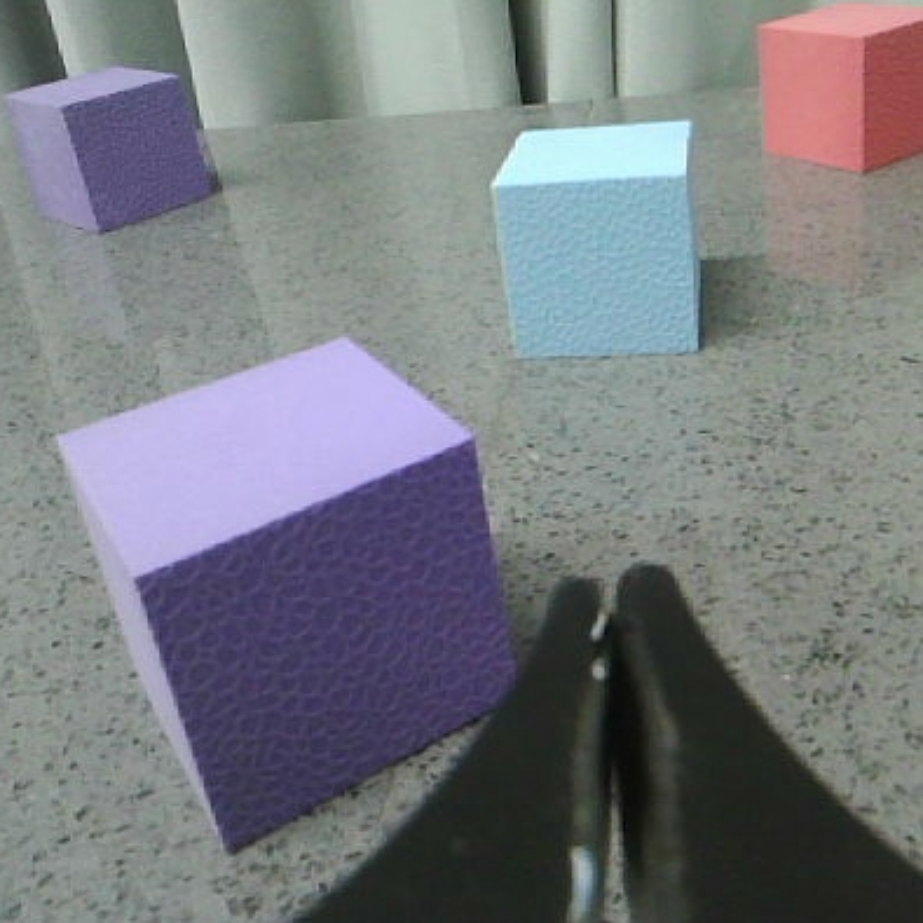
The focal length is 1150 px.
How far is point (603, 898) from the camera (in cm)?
6.3
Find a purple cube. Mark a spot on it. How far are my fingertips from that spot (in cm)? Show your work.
Where the fingertips would meet: at (633, 662), depth ≈ 11.7 cm
Purple cube: at (296, 582), depth ≈ 19.5 cm
Forward = object depth - fingertip depth = 19.5 - 11.7 = 7.8 cm
Right of the fingertips ≈ -5.5 cm
Down from the fingertips ≈ 0.8 cm
Total distance = √(forward² + right² + down²) = √(7.8² + (-5.5)² + 0.8²) = 9.6 cm
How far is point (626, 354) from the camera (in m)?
0.373
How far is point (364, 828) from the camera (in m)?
0.207
